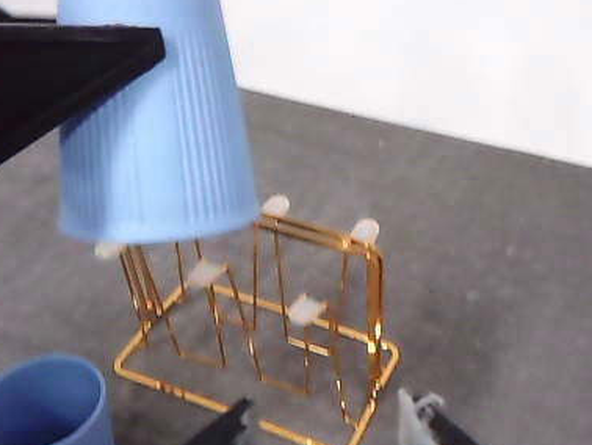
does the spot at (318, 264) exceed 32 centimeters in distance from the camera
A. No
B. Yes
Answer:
B
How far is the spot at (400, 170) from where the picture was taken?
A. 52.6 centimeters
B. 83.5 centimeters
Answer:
B
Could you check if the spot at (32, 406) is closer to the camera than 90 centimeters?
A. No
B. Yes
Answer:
B
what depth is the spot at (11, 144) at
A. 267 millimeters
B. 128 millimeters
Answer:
A
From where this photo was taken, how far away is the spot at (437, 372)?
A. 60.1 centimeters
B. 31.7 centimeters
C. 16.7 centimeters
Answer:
A
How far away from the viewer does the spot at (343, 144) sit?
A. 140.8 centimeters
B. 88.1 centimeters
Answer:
B
